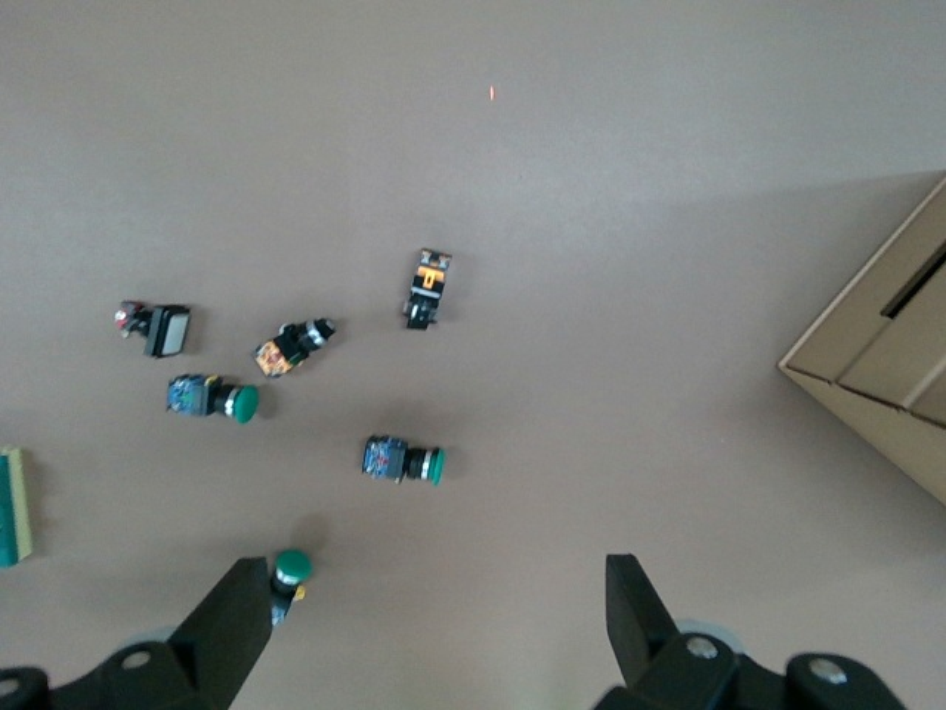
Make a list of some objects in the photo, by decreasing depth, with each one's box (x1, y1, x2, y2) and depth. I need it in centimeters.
1. small bottle: [270, 549, 312, 627]; 58.8 cm
2. teal and yellow sponge: [0, 448, 33, 568]; 57.7 cm
3. small bottle: [362, 435, 445, 487]; 56.3 cm
4. small bottle: [167, 374, 259, 425]; 55.1 cm
5. small bottle: [254, 318, 337, 379]; 54.5 cm
6. cardboard box: [779, 180, 946, 504]; 46.1 cm

